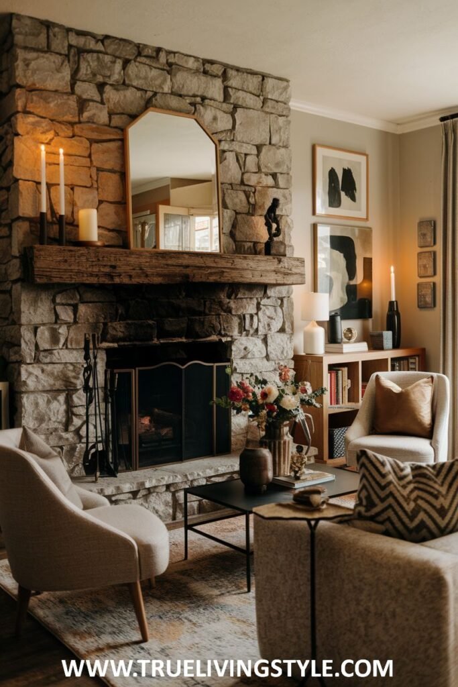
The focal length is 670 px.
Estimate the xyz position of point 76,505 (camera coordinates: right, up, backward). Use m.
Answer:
(-0.66, -0.70, -2.91)

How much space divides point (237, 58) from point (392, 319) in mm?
2563

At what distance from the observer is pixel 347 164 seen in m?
5.71

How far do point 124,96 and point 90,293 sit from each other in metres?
1.21

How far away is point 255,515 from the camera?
2.34 meters

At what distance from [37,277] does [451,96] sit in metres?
3.66

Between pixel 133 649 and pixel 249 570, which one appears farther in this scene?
pixel 249 570

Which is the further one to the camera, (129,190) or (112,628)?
(129,190)

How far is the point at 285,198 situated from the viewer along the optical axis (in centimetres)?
493

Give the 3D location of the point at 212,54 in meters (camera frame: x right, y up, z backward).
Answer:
(-0.11, 1.87, -4.36)

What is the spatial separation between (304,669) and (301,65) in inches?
149

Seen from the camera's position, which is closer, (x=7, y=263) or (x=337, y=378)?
(x=7, y=263)

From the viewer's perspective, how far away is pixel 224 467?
426 cm

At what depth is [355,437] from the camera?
4434 millimetres

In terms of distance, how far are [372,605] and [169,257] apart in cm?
265

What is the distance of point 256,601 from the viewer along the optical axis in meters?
2.36

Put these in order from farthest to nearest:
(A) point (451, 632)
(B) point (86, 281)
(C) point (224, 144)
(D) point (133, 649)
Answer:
(C) point (224, 144), (B) point (86, 281), (D) point (133, 649), (A) point (451, 632)

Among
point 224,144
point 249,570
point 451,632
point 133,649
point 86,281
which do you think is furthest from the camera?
point 224,144

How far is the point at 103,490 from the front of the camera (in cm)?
375

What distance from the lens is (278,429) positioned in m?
3.44

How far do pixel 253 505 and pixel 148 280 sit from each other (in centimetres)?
163

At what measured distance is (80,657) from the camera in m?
2.48

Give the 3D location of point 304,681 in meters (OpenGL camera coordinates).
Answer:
(0.25, -1.10, -2.20)
